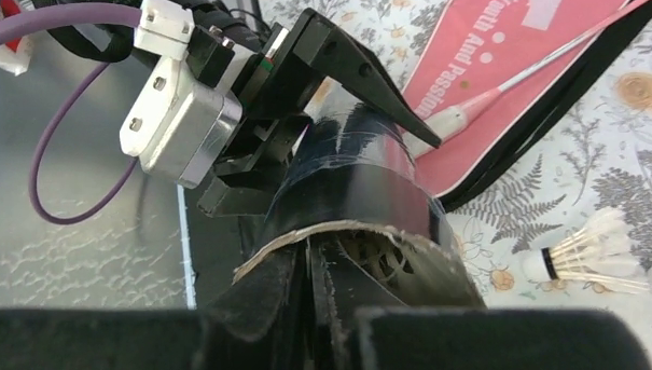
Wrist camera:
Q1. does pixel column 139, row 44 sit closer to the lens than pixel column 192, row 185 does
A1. yes

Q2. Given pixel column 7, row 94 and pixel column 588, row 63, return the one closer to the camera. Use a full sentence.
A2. Of pixel column 7, row 94 and pixel column 588, row 63, the camera is closer to pixel column 588, row 63.

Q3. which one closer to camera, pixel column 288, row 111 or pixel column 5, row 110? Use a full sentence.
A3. Of pixel column 288, row 111 and pixel column 5, row 110, the lower depth value goes to pixel column 288, row 111.

